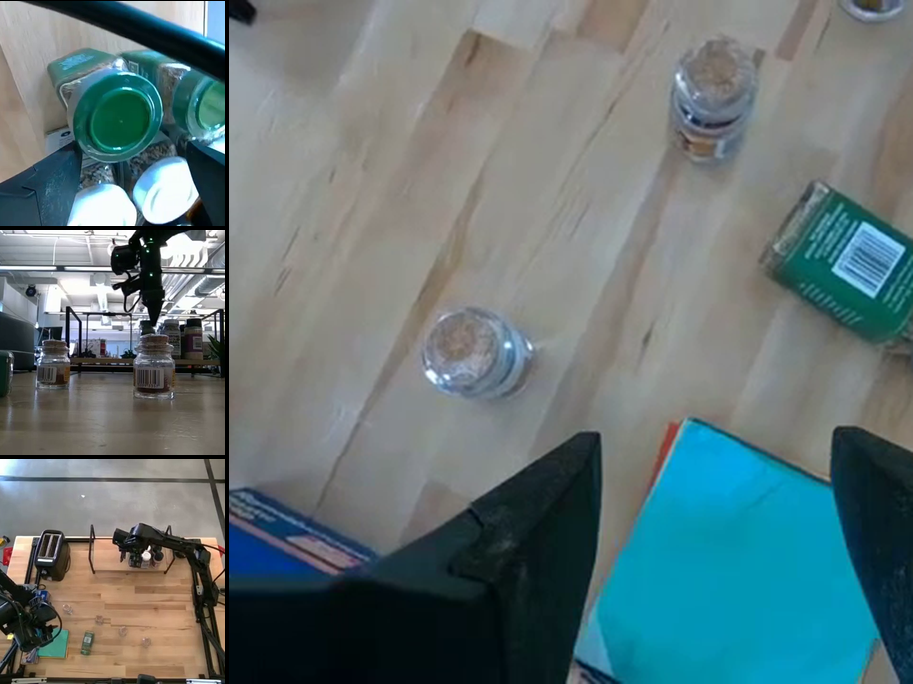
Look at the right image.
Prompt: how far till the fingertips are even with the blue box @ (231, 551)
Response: Still 11.0 centimetres.

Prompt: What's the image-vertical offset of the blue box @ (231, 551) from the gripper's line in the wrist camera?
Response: That's 11.0 centimetres down, gripper frame.

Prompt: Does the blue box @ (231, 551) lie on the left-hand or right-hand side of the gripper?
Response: I'd say left.

